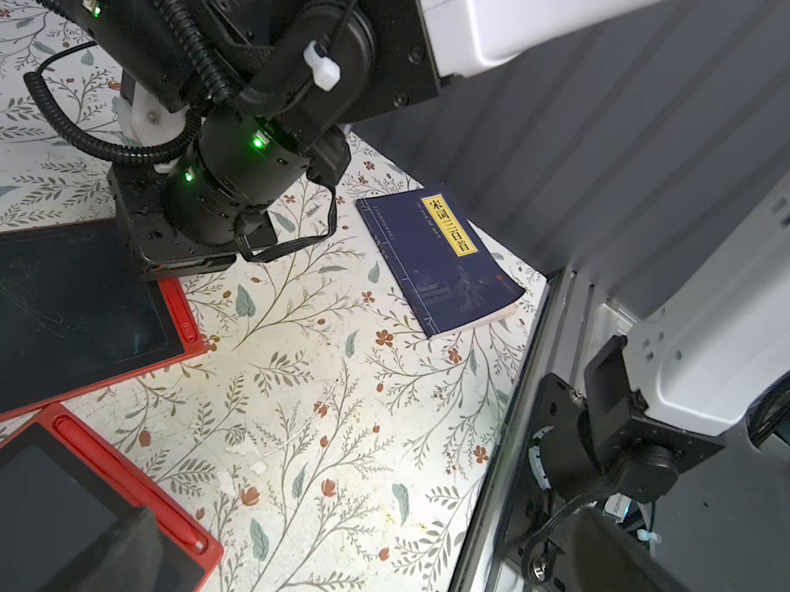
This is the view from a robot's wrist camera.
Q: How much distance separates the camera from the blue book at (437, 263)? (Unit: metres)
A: About 0.48 metres
